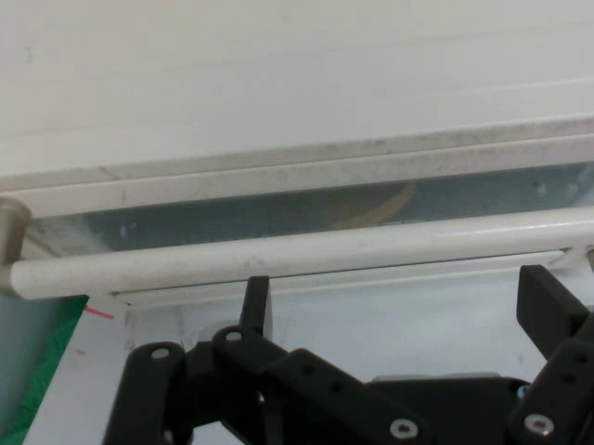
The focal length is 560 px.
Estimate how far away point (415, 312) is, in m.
0.58
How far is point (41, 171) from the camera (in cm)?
28.5
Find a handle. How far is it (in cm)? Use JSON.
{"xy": [298, 251], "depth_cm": 30.0}
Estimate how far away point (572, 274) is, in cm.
58.6
